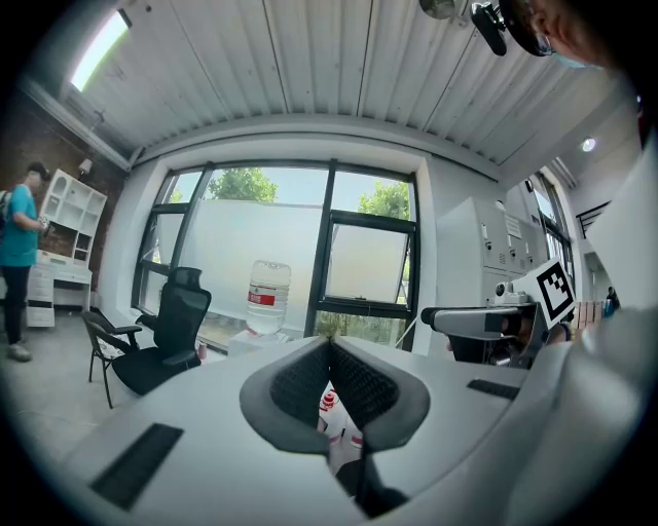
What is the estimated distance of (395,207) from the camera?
1730 millimetres

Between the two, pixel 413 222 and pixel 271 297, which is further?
pixel 413 222

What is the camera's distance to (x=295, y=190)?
5.728 ft

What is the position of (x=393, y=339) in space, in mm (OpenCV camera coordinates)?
(693, 853, 1537)

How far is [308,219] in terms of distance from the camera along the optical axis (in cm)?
167.4

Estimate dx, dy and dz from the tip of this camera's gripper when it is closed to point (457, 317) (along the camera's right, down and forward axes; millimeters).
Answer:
(133, 9, 30)

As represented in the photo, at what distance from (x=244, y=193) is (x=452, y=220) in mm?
2272

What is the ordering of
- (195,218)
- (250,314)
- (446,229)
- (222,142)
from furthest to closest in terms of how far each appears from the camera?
(195,218)
(222,142)
(446,229)
(250,314)

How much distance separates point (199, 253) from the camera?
5.349ft

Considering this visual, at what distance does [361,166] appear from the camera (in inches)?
69.29

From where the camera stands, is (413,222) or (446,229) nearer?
(446,229)

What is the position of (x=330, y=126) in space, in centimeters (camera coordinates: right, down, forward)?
(0.5, -145.8, 136.4)

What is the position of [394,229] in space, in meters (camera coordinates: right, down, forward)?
(0.708, -0.359, 1.626)

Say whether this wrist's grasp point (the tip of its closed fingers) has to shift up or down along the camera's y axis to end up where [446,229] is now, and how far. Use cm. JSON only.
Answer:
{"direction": "up", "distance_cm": 32.3}

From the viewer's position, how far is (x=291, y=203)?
171.6cm

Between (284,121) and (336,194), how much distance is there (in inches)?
41.28

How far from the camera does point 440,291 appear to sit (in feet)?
3.643

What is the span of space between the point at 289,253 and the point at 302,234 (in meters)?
0.246

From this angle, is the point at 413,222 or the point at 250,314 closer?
the point at 250,314

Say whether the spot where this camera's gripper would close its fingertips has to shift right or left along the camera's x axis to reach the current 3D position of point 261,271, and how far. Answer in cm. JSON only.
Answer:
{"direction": "left", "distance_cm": 41.7}

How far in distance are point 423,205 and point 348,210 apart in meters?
0.840

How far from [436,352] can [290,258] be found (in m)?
1.627

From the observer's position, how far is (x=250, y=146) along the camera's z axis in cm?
153.8

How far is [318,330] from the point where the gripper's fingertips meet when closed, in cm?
156.2

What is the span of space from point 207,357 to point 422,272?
2.361 meters

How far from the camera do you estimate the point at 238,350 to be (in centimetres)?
76.5

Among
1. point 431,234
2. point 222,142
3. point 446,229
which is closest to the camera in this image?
point 446,229
